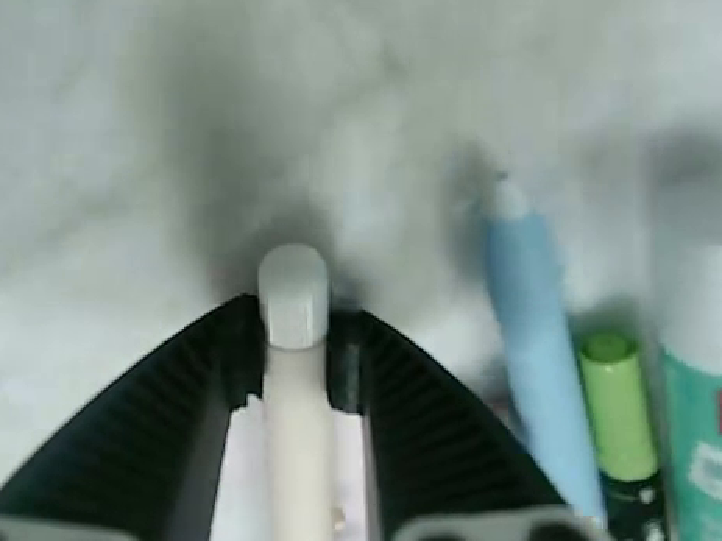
What's the depth to the white stick near x=293, y=448 (inches)?
Depth: 5.5 in.

what depth is the spot at x=526, y=7 at
Use inches.
Looks like 4.3 in.

Nearer to camera: the spot at x=649, y=109, or the spot at x=498, y=393?
The spot at x=649, y=109, it seems.

How far away from the viewer does the spot at x=256, y=106 sit (inches)?
4.7 in or so.

Distance, the white stick near x=293, y=448 to the spot at x=649, y=109 (inches)?
It's about 3.5 in.

